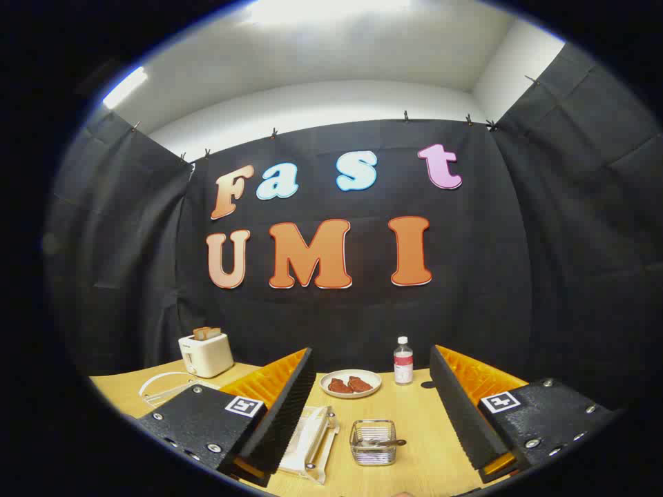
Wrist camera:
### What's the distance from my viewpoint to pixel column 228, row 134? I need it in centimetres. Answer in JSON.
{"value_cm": 135.9}

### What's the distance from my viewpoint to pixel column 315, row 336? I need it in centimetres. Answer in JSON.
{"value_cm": 83.6}

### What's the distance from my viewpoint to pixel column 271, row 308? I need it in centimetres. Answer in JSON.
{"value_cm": 91.0}

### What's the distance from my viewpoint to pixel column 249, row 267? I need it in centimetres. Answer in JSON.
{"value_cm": 98.3}

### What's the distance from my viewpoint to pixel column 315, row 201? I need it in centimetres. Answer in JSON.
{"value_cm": 99.2}

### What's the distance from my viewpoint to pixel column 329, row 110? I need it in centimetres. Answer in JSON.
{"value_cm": 127.5}

